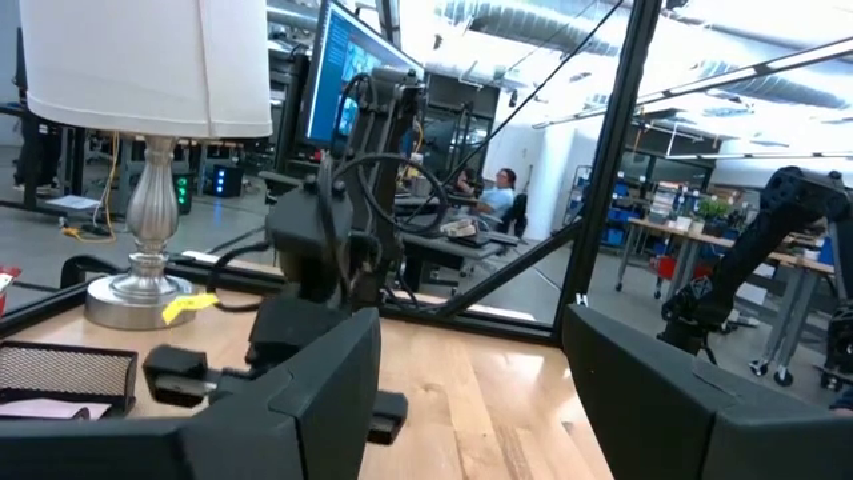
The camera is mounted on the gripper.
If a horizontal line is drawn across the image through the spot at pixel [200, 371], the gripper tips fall above it.
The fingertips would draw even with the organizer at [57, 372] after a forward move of 0.21 metres.
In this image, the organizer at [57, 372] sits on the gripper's left.
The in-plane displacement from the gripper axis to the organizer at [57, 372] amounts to 0.33 metres left and 0.17 metres down.
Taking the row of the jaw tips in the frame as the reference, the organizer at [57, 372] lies below it.
